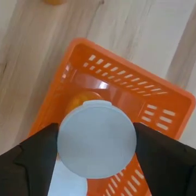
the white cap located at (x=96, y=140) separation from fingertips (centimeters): 1.2
